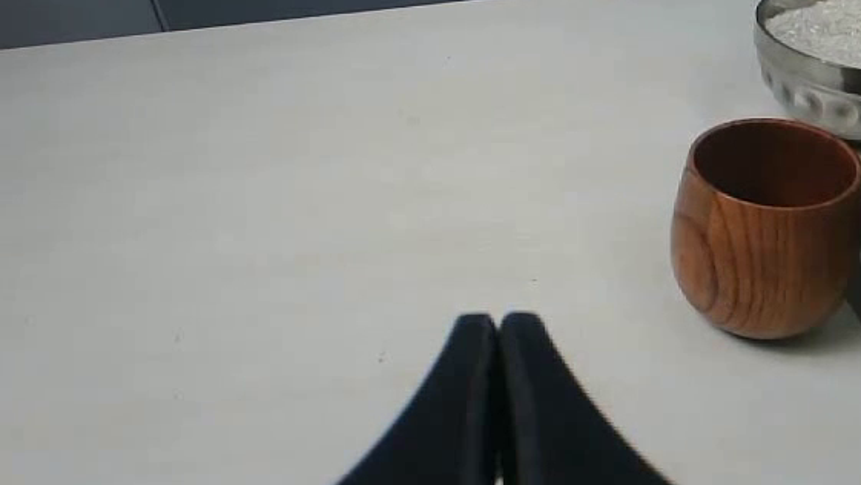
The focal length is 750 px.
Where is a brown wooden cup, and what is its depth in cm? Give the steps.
Location: (755, 280)
Opposite edges: (753, 336), (779, 120)
Apparent size = √((779 − 753)² + (336 − 120)²) = 218 px
Actual size ≈ 9.4 cm
Depth = focal length × actual size / apparent size = 750 × 9.4 / 218 = 32.3 cm
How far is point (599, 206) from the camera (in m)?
0.42
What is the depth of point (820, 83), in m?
0.40
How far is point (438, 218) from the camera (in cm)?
42.0
